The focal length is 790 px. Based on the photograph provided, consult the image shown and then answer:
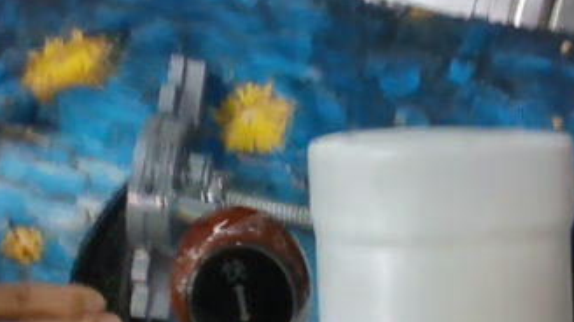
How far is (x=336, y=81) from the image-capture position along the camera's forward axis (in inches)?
18.99

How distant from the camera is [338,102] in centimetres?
48.2

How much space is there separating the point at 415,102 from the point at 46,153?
0.749ft

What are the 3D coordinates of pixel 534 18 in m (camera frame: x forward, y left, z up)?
(0.494, -0.153, 0.089)

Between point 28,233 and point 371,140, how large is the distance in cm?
23.0

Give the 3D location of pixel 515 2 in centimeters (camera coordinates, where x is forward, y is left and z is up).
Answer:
(49.4, -14.2, 9.9)

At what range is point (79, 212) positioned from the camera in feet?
1.562

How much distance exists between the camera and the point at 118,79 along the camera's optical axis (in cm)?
48.2

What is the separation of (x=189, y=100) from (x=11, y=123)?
0.114 metres

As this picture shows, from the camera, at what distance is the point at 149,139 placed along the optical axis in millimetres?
400

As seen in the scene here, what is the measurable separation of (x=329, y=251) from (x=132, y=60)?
189 mm

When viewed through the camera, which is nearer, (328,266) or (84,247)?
(328,266)

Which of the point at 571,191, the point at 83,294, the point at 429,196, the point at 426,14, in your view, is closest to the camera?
the point at 429,196

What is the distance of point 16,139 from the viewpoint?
0.478 meters

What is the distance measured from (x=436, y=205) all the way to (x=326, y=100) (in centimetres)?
15.1

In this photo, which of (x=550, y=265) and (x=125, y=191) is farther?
(x=125, y=191)

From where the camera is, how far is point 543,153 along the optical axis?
36.4cm

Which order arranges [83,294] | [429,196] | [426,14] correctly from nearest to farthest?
[429,196]
[83,294]
[426,14]

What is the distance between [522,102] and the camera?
48.4cm

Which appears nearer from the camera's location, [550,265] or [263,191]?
[550,265]

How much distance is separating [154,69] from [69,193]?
9.2 centimetres

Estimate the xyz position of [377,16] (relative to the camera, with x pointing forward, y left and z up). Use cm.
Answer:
(49.0, -5.6, 9.0)

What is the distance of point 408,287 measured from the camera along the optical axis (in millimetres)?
355
